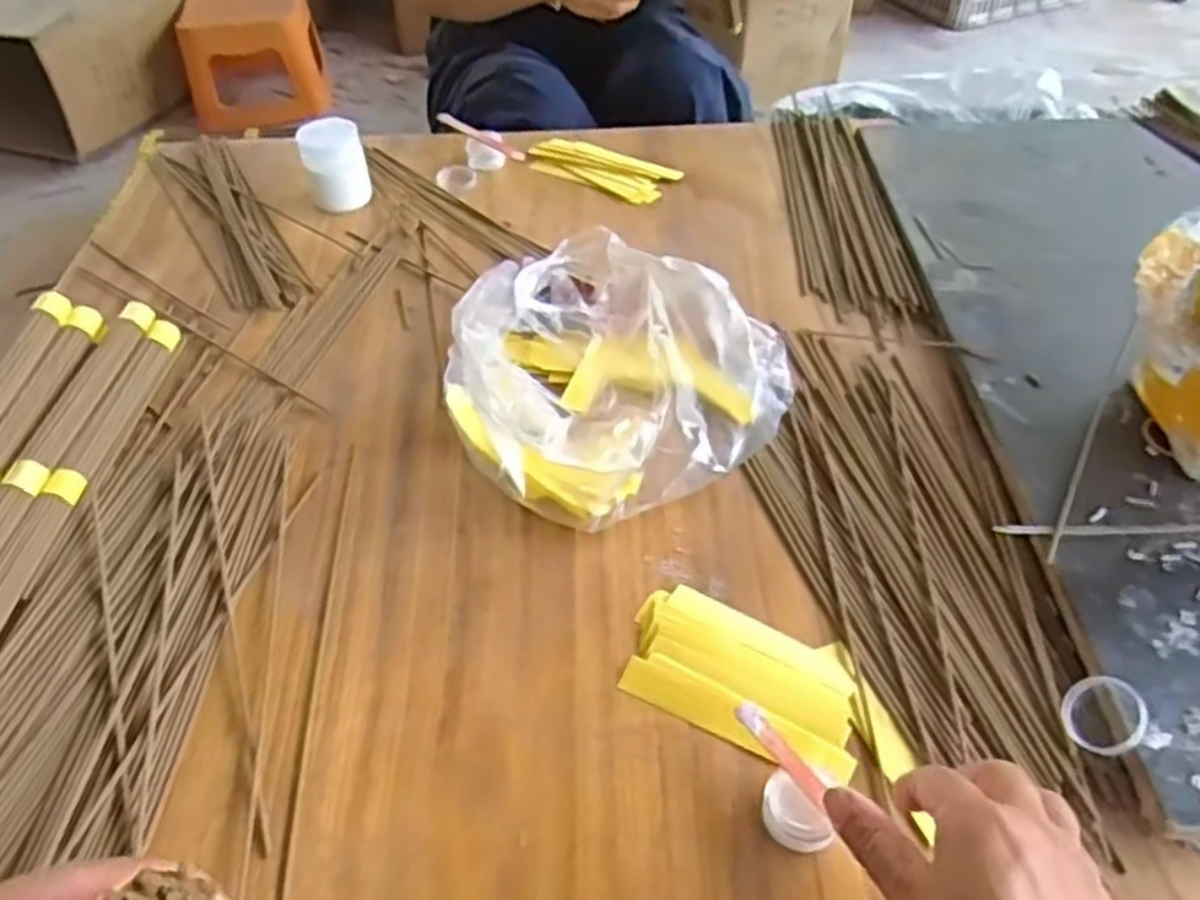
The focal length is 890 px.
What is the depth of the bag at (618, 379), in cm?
58.6
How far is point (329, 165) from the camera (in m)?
0.773
